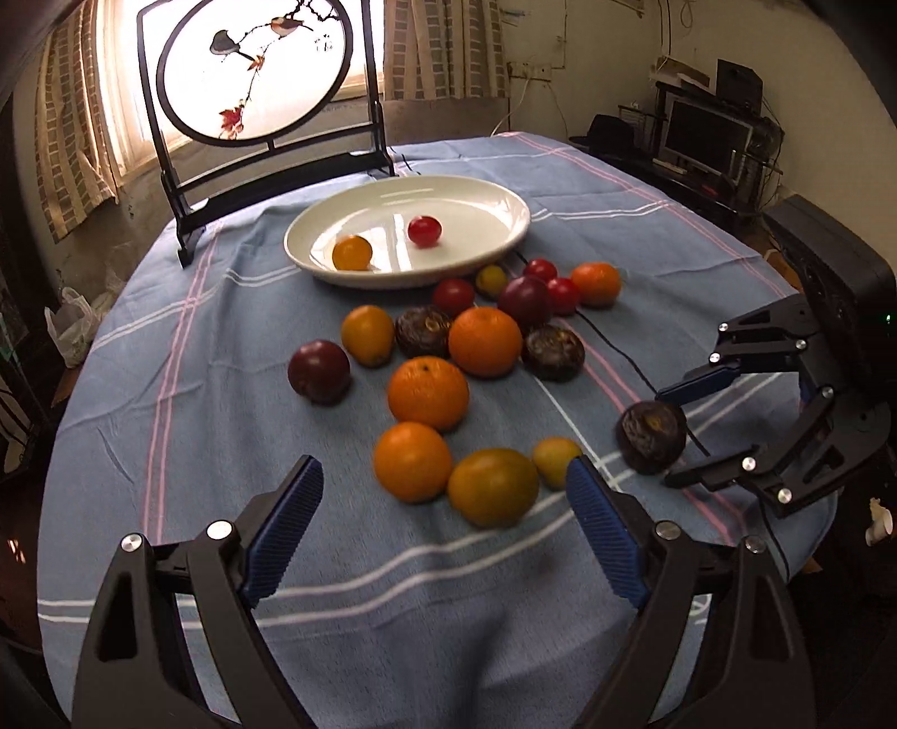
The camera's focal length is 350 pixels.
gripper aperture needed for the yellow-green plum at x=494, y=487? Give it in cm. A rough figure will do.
Something like 4 centimetres.
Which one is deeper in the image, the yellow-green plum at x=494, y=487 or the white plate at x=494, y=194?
Farther: the white plate
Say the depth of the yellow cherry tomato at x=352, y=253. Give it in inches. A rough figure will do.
I'd say 11 inches.
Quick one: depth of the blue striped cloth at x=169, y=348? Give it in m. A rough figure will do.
It's roughly 0.25 metres from the lens.
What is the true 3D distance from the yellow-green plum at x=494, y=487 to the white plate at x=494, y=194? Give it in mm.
Around 350 millimetres, point to point.
